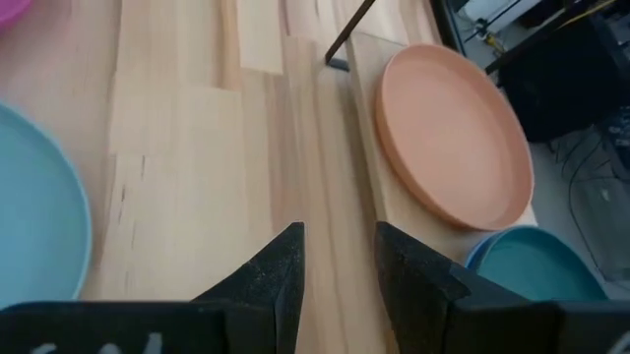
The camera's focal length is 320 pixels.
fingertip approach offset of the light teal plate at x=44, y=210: 6.6 centimeters.
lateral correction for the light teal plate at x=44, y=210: Left.
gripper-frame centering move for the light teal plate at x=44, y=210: 16.4 centimeters to the left, 2.5 centimeters down.
